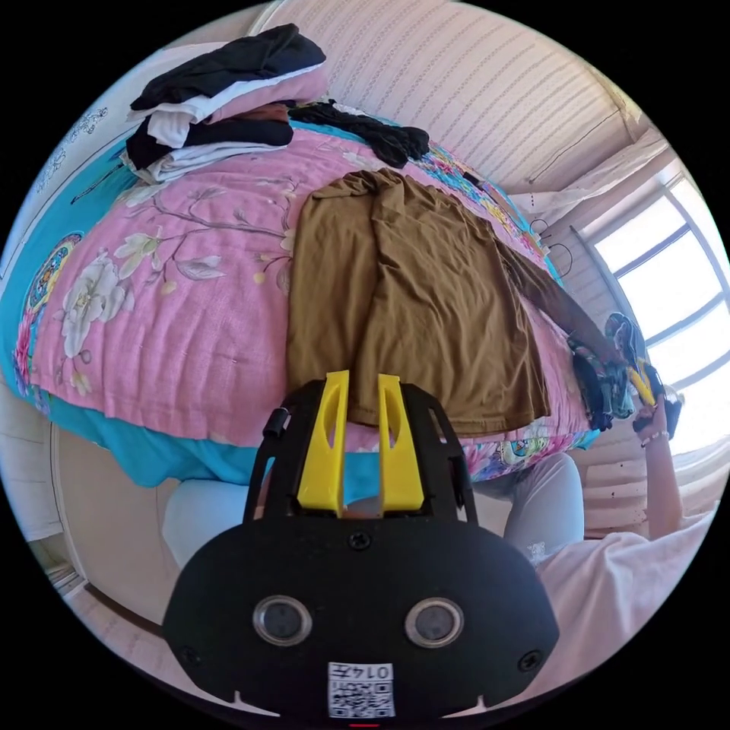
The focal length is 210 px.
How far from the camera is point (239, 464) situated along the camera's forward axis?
18.3 centimetres

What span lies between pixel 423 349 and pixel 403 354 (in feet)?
0.11

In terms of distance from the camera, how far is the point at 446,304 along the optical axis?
30.6 cm

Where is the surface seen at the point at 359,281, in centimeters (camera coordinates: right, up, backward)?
(-1.1, 10.9, -24.5)

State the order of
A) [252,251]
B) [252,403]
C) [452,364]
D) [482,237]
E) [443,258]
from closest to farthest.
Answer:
[252,403], [252,251], [452,364], [443,258], [482,237]

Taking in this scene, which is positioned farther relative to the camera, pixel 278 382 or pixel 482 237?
pixel 482 237

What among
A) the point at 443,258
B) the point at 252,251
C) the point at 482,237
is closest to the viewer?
the point at 252,251

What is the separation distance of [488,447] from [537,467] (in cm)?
30.4

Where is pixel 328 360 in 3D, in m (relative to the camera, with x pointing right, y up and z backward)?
(-0.039, 0.012, -0.205)

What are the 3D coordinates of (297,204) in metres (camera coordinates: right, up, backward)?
(-0.102, 0.239, -0.241)

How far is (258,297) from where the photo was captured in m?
0.19

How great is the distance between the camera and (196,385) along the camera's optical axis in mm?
152

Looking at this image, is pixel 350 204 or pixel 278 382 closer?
pixel 278 382

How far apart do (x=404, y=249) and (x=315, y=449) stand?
32.7 cm

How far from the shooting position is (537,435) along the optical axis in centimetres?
36.2

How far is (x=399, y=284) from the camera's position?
0.27 metres

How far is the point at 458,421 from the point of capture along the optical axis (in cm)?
25.4

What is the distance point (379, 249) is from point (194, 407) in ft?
0.95

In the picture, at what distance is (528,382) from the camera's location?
0.32 m

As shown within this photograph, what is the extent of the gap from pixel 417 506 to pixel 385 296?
0.751ft

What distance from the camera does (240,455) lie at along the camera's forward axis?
0.18m

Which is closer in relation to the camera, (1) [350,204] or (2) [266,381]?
(2) [266,381]

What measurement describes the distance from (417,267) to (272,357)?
0.25 m
